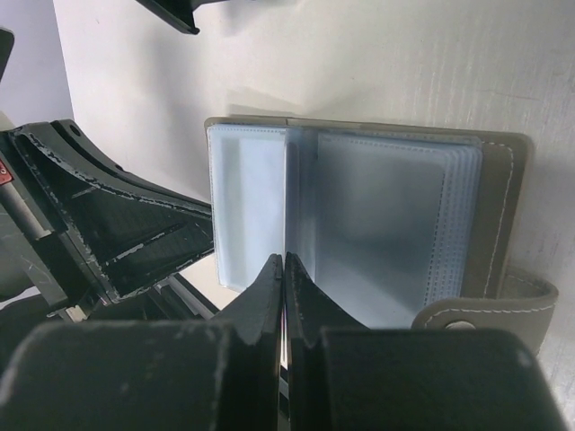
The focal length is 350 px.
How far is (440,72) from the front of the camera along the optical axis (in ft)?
0.373

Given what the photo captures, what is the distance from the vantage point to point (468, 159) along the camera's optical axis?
10.9 centimetres

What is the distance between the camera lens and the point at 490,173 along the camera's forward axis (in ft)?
0.357

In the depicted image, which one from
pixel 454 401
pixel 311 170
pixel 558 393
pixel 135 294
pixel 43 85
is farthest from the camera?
pixel 43 85

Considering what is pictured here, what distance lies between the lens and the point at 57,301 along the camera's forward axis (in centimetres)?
17.1

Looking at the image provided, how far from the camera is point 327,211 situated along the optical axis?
0.507ft

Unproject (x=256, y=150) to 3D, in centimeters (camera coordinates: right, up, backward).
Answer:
(-1.6, 3.4, -17.2)

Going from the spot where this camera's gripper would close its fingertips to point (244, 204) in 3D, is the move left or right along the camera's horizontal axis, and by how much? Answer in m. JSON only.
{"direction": "left", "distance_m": 0.022}

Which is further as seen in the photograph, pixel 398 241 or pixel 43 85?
pixel 43 85

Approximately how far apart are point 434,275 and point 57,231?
17.0 cm

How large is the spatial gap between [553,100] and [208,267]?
0.777ft

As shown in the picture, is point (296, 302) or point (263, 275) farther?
point (263, 275)

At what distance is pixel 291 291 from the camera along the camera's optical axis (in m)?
0.101

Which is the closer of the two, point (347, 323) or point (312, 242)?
point (347, 323)

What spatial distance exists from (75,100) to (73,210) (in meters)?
0.392

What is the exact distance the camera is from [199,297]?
0.303m

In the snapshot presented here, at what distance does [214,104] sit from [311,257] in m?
0.120

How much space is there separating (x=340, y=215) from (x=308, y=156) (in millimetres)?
30

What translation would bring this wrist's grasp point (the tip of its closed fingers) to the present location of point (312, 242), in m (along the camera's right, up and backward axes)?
(0.012, 0.007, -0.016)

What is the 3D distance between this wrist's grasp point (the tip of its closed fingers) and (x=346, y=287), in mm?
30

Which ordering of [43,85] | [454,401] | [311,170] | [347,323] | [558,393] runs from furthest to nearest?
[43,85]
[311,170]
[558,393]
[347,323]
[454,401]

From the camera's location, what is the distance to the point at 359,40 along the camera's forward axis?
5.24 inches

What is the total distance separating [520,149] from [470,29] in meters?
0.039

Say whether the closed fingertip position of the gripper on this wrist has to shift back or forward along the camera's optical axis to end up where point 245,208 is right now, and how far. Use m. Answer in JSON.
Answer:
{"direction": "forward", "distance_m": 0.039}

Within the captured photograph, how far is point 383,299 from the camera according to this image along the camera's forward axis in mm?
143

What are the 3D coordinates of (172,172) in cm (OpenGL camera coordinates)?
(-9.7, 4.0, -29.1)

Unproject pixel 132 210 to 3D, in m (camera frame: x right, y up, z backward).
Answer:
(-0.085, 0.005, -0.191)
